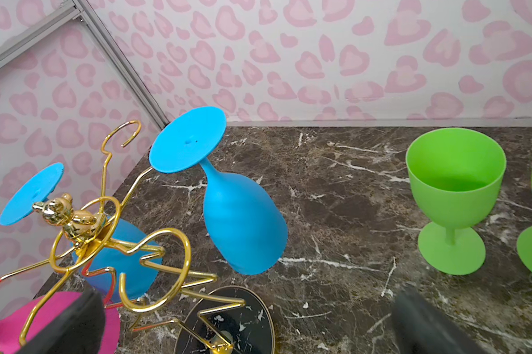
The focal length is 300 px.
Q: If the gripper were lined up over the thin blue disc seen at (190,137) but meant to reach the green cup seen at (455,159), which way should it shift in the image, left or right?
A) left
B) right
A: B
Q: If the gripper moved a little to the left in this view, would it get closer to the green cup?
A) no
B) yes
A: A
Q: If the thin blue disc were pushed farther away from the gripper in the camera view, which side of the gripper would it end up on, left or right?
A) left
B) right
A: A
